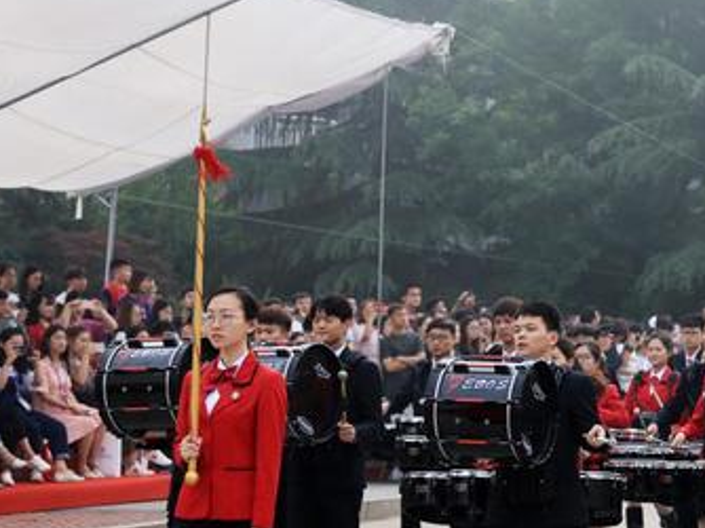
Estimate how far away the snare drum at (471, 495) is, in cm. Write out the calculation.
Edge pixels: (471, 468), (470, 519)
Real span ≈ 29.8 cm
Apparent span = √((471 − 470)² + (519 − 468)²) = 51 px
Focal length ≈ 2000 px
Distance = focal length × real span ÷ apparent span = 2000 × 29.8 ÷ 51 = 1168.6 cm
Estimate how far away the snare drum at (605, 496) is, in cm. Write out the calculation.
Edge pixels: (601, 471), (601, 527)
Real span ≈ 32.1 cm
Apparent span = 527 − 471 = 56 px
Distance = focal length × real span ÷ apparent span = 2000 × 32.1 ÷ 56 = 1146.4 cm
